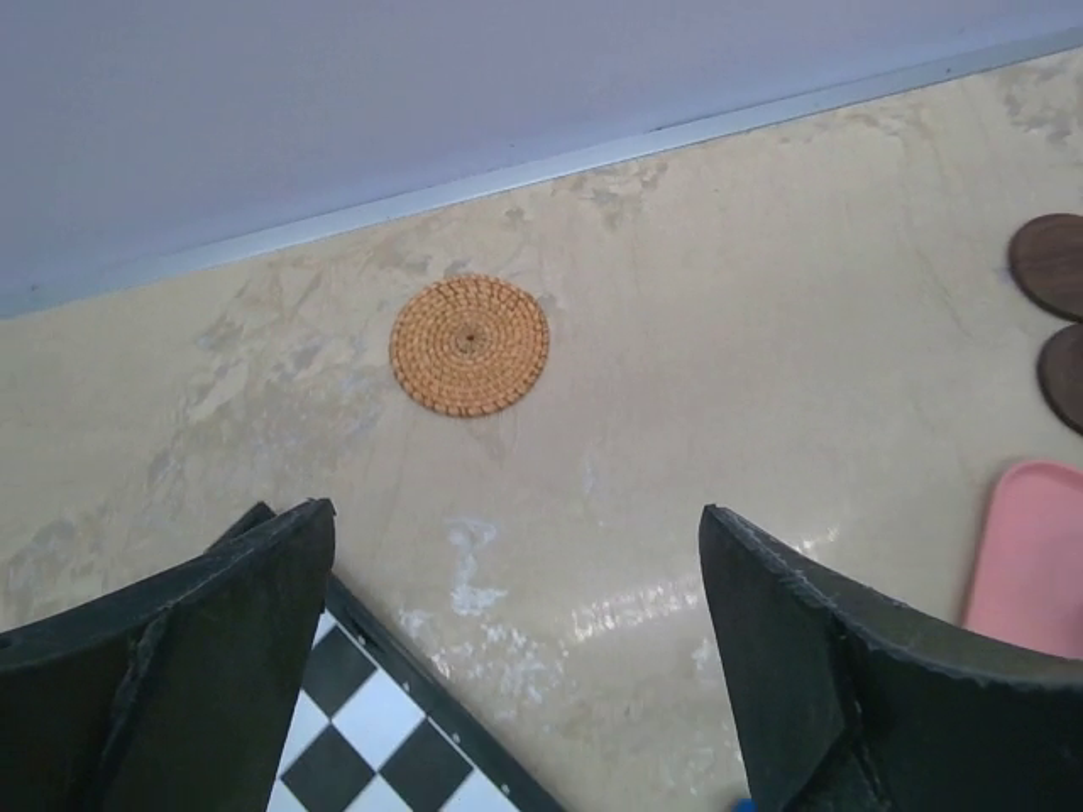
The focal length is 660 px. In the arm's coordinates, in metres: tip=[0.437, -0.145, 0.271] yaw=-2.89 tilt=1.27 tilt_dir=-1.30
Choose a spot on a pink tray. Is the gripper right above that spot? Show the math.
Pink tray: pixel (1028, 574)
Where the gripper would land: (549, 636)
Offset right in the image ~ 0.283 m
Offset up in the image ~ 0.033 m
Image right, in the arm's axes = (cos(yaw), sin(yaw)) = (cos(-2.89), sin(-2.89)) = (-0.969, -0.249)
Image up, in the arm's axes = (-sin(yaw), cos(yaw)) = (0.249, -0.969)
Move = offset right * image right + offset up * image up = 0.283 * (-0.969, -0.249) + 0.033 * (0.249, -0.969) = (-0.266, -0.102) m
Goal = tip + move = (0.437, -0.145) + (-0.266, -0.102) = (0.171, -0.247) m
Distance to move = sqrt((-0.266)**2 + (-0.102)**2) = 0.285 m
Lined up (within 0.02 m)? 0.285 >= 0.02, so no
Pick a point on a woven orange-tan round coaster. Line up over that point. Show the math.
Woven orange-tan round coaster: pixel (471, 334)
Where the gripper would land: (549, 636)
Offset right in the image ~ -0.053 m
Offset up in the image ~ 0.194 m
Image right, in the arm's axes = (cos(yaw), sin(yaw)) = (cos(-2.89), sin(-2.89)) = (-0.969, -0.249)
Image up, in the arm's axes = (-sin(yaw), cos(yaw)) = (0.249, -0.969)
Move = offset right * image right + offset up * image up = -0.053 * (-0.969, -0.249) + 0.194 * (0.249, -0.969) = (0.100, -0.175) m
Goal = tip + move = (0.437, -0.145) + (0.100, -0.175) = (0.537, -0.320) m
Distance to move = sqrt(0.100**2 + (-0.175)**2) = 0.202 m
Lined up to begin with (within 0.02 m)? 0.202 >= 0.02, so no
